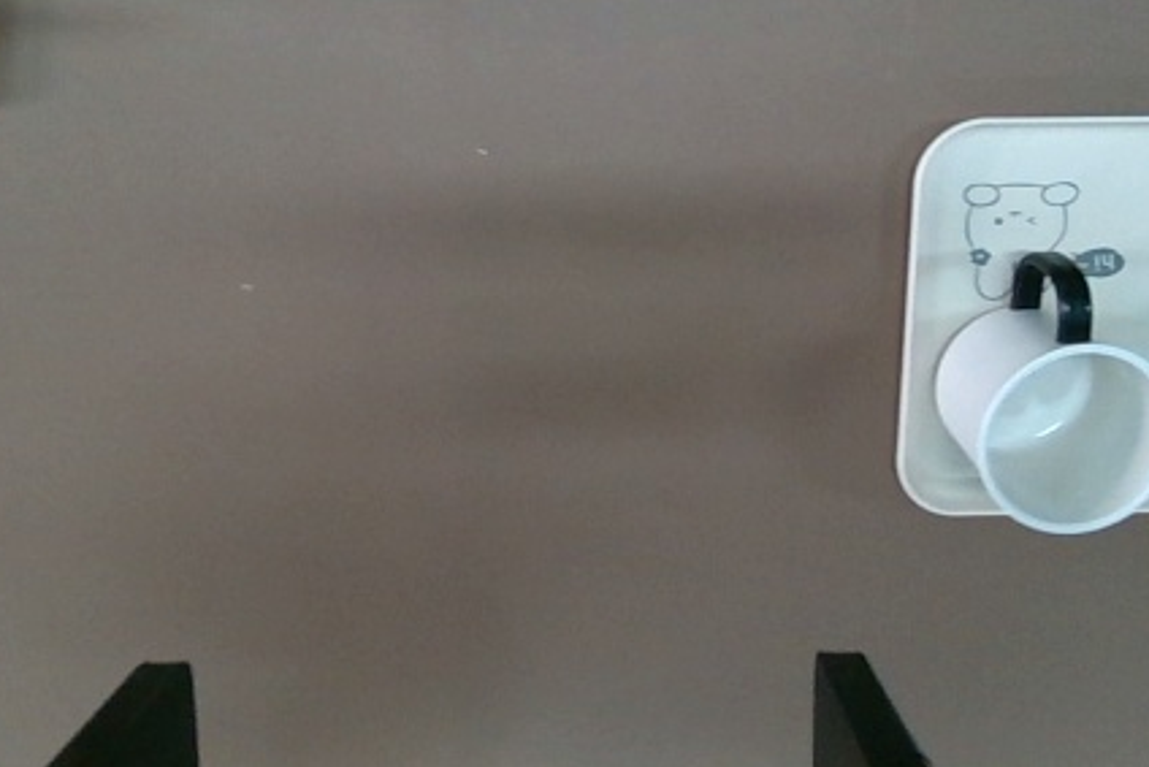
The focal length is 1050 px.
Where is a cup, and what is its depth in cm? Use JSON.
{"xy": [1066, 424], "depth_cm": 57.3}
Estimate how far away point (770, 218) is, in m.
0.55
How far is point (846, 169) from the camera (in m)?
0.54
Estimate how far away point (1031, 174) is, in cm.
53.8
